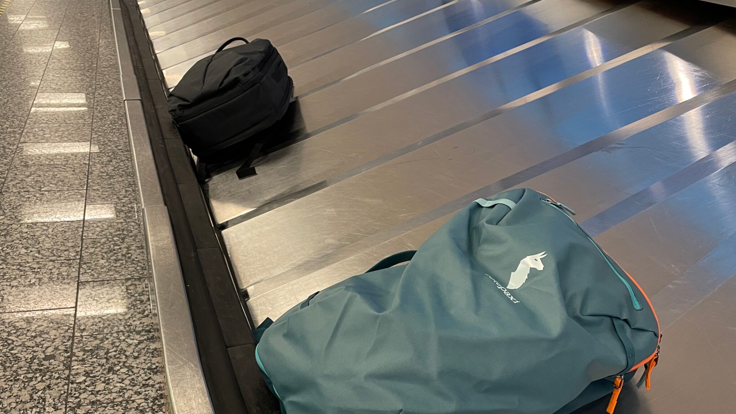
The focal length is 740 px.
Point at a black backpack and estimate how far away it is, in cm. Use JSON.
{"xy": [231, 98], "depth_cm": 184.9}
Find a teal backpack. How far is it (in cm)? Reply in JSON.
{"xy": [454, 366], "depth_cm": 89.1}
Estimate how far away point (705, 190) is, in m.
1.346
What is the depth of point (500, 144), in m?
1.647
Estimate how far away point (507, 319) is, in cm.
91.0
